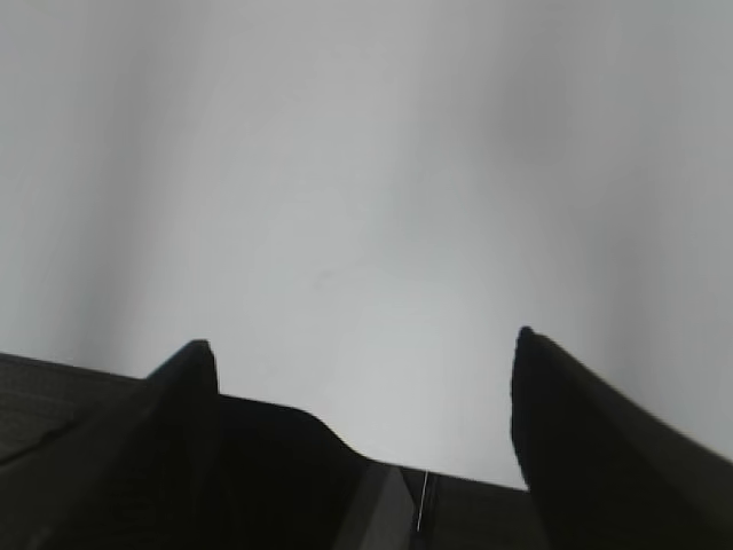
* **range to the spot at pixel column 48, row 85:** 17 inches
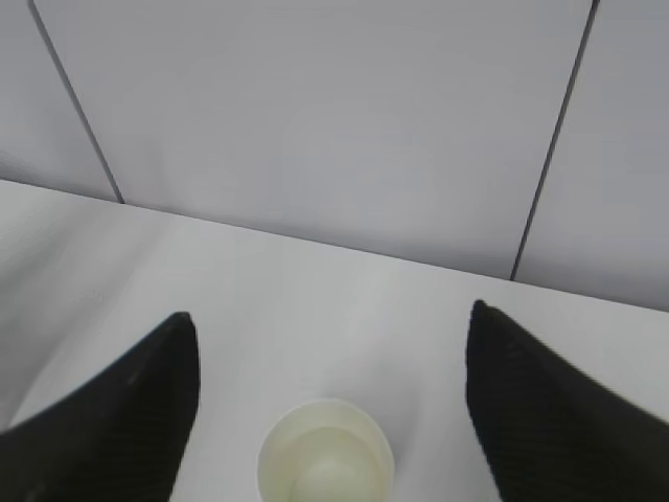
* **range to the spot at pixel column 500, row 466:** 4 inches
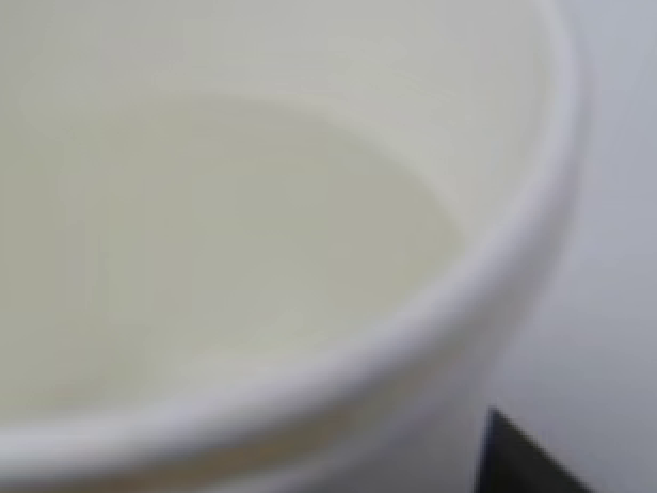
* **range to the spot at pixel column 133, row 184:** 5 inches
